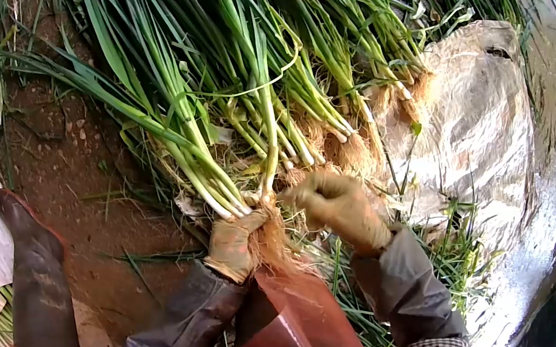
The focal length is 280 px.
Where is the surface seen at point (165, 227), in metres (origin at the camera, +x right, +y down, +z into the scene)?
(-0.229, 0.112, 0.541)

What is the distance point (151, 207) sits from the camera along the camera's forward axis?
0.523 m

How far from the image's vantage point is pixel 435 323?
0.941 ft

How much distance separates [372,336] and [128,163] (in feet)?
2.450

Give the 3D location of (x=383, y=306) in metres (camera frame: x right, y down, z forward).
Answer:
(0.144, 0.171, 0.322)

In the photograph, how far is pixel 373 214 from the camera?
326 millimetres

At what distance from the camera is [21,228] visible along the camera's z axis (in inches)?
15.54

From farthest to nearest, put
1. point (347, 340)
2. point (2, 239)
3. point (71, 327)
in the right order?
1. point (2, 239)
2. point (71, 327)
3. point (347, 340)

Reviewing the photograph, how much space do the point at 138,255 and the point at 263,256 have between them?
0.323 metres

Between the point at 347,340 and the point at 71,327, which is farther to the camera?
the point at 71,327

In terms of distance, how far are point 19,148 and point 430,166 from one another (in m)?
0.977

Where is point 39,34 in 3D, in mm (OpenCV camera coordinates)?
(-504, -318, 392)

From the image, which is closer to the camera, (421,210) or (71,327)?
(71,327)

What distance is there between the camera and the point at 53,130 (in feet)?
1.476

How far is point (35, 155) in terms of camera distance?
17.48 inches

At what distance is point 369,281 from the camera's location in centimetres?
32.2

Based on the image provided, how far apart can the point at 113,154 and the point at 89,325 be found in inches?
18.66

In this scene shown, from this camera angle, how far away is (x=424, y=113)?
0.593 metres

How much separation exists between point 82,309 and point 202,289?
0.480 metres

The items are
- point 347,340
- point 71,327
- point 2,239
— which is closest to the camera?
point 347,340

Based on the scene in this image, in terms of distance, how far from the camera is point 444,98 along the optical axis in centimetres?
60.8

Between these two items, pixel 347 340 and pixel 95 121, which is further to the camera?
pixel 95 121

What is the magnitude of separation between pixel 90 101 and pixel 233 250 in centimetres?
40.6
